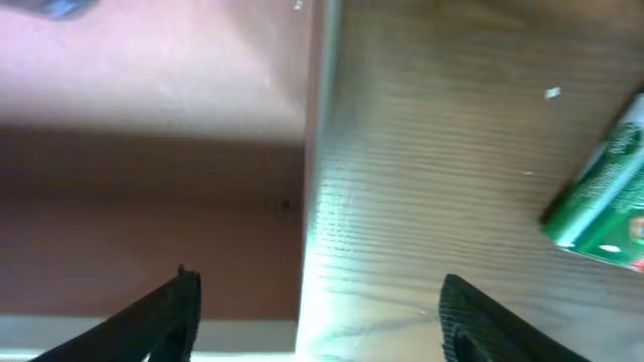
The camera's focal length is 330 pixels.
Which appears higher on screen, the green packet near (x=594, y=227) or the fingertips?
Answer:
the green packet near (x=594, y=227)
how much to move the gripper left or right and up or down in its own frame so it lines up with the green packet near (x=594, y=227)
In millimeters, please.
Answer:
right 142 millimeters, down 21 millimeters
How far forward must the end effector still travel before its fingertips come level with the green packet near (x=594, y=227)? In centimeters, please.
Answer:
7.1 centimeters
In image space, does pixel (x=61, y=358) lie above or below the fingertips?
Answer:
below
